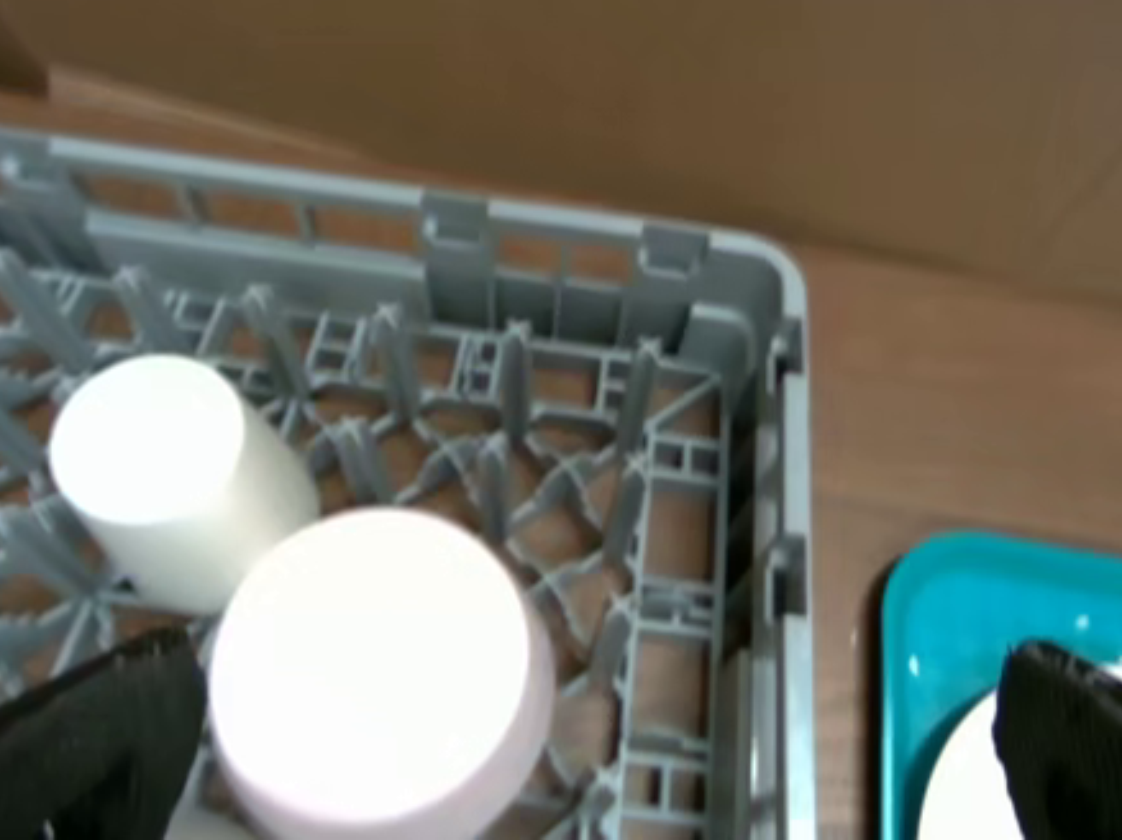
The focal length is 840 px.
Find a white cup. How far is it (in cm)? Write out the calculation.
Position in the image: (183, 480)
Edge pixels: (101, 544), (249, 406)
Apparent size = √((249 − 101)² + (544 − 406)²) = 202 px
Real size ≈ 6.2 cm
Distance = focal length × real size / apparent size = 840 × 6.2 / 202 = 25.8 cm
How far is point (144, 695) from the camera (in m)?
0.084
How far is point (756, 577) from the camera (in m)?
0.312
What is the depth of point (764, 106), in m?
0.432
